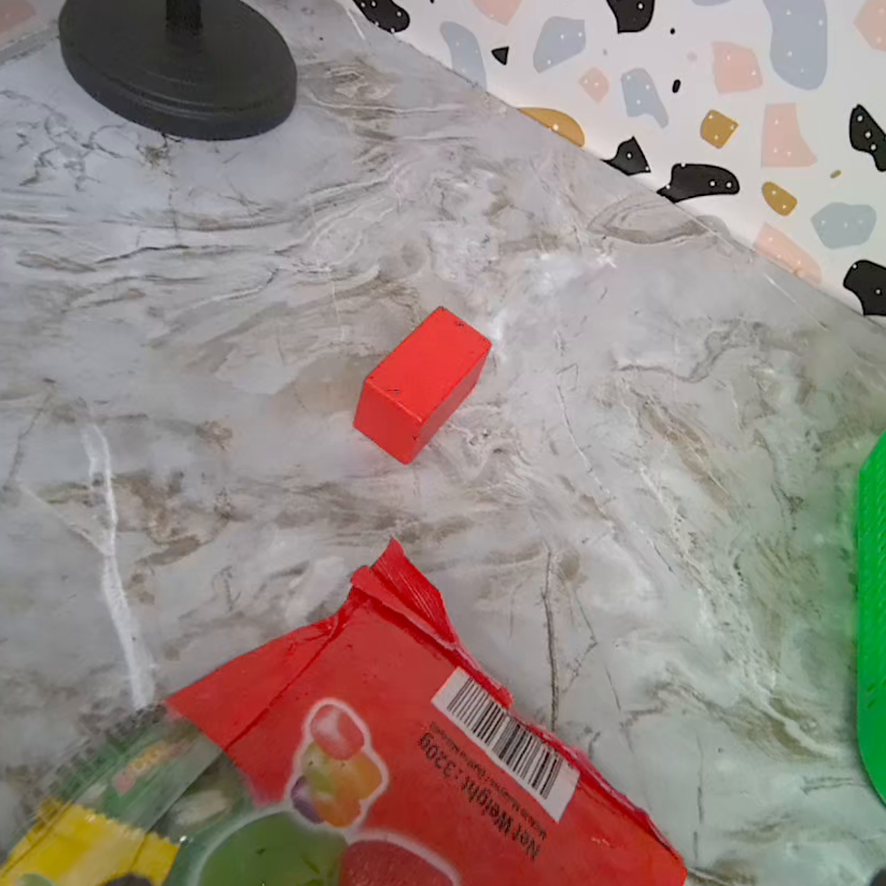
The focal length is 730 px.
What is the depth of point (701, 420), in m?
0.371
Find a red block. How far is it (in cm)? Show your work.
Pixel: (421, 384)
Endpoints: (372, 440), (470, 325)
Apparent size = sqrt((470 - 372)**2 + (440 - 325)**2) = 151 px
Real size ~ 6.2 cm
Depth = focal length * real size / apparent size = 730 * 6.2 / 151 = 30.0 cm
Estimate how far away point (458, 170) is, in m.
0.411
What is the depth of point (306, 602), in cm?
25.1
